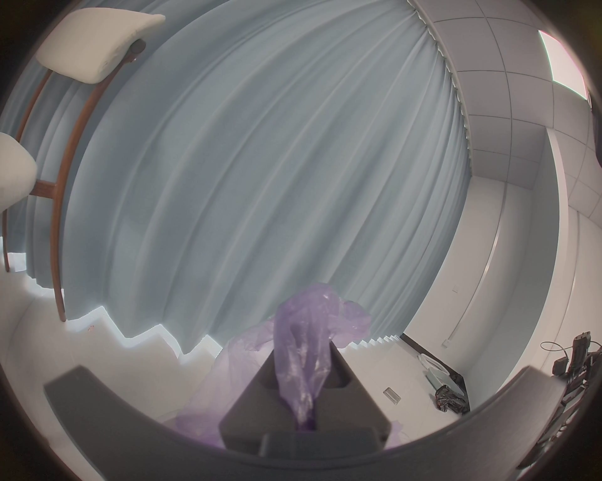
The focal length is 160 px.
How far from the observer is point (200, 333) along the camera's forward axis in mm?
451

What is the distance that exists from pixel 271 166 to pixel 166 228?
0.997 ft

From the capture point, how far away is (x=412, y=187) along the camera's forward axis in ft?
2.559

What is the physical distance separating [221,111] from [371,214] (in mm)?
699

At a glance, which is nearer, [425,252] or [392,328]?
[425,252]

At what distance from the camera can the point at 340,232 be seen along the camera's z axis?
0.615 meters

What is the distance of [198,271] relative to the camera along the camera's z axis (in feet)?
1.329

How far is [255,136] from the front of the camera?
0.404m

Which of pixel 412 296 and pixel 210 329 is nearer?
pixel 210 329

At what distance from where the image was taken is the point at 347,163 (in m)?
0.483

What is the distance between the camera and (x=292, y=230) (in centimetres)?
49.6

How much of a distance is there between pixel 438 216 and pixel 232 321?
1.678 meters

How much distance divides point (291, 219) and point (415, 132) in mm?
865

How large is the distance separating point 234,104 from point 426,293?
256.9 centimetres

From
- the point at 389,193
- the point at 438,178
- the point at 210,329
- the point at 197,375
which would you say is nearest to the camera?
the point at 197,375

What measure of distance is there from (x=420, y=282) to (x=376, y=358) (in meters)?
0.894

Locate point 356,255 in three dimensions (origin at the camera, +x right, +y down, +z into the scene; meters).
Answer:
(0.258, 0.066, 0.731)

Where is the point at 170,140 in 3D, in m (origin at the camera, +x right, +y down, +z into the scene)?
(-0.302, -0.233, 0.273)

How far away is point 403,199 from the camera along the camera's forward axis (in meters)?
0.757

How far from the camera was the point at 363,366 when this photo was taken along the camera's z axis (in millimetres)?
879

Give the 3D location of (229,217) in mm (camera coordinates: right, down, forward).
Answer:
(-184, -62, 397)

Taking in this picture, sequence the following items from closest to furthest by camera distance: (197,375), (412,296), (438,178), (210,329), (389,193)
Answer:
1. (197,375)
2. (210,329)
3. (389,193)
4. (438,178)
5. (412,296)

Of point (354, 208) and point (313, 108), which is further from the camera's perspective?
point (354, 208)
